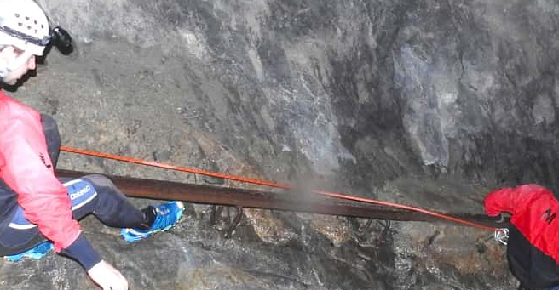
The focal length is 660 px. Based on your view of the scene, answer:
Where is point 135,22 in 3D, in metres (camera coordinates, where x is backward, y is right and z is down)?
(-6.09, -1.33, -1.14)

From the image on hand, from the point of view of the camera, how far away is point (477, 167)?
8.21m

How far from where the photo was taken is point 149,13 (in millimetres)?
6137

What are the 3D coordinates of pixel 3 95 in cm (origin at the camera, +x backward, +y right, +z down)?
(-317, -130, -24)

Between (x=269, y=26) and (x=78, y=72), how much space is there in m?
1.93

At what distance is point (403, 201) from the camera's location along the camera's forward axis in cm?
701

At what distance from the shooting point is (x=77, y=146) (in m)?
5.21

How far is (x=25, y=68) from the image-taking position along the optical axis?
3.47 meters

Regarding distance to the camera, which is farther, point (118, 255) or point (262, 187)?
point (262, 187)

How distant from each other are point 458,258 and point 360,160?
146cm

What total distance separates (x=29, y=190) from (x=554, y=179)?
305 inches

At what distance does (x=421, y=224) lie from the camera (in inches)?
264

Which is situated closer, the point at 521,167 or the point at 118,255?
the point at 118,255

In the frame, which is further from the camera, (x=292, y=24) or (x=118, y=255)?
(x=292, y=24)

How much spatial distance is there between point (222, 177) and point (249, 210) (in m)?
0.45

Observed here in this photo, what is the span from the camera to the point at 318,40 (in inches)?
266

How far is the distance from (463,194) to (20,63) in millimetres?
5643

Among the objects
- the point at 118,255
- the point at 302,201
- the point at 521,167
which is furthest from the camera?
the point at 521,167

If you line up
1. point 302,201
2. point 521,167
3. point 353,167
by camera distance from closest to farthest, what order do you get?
1. point 302,201
2. point 353,167
3. point 521,167

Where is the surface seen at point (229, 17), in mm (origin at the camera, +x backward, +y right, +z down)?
(-6402, -486, -1252)

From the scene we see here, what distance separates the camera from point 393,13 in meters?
7.24

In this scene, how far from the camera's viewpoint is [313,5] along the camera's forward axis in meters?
6.64

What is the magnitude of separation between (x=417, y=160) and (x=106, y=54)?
3.76 metres
